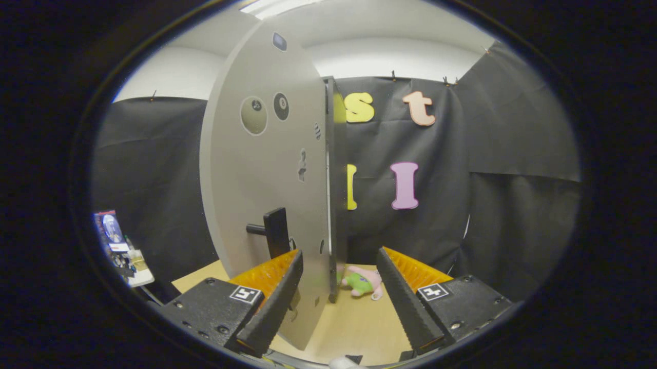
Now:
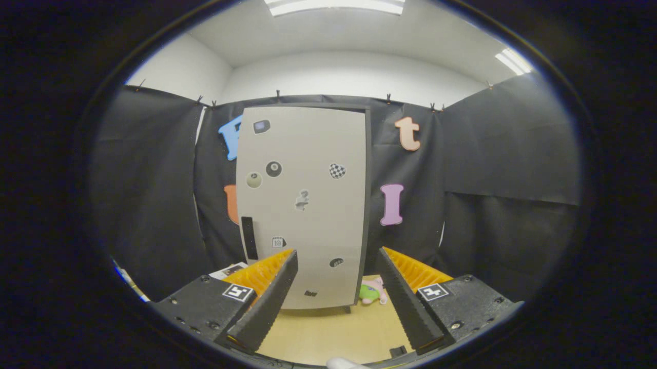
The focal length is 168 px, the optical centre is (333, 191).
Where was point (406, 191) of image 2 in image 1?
[421, 171]
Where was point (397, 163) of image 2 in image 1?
[410, 139]
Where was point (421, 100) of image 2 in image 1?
[432, 75]
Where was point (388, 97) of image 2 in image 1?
[393, 74]
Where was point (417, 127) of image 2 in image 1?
[429, 101]
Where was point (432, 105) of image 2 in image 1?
[445, 79]
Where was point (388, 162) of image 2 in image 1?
[399, 139]
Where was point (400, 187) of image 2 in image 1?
[414, 166]
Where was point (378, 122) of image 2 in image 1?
[384, 98]
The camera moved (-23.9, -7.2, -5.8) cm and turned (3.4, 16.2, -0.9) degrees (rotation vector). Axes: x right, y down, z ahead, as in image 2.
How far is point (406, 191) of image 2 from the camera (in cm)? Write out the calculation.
In image 1: (421, 171)
Lens distortion: too large to triangulate
Depth: about 106.1 cm
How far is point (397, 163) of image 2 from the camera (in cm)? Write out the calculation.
In image 1: (410, 139)
Lens distortion: too large to triangulate
Depth: about 106.3 cm
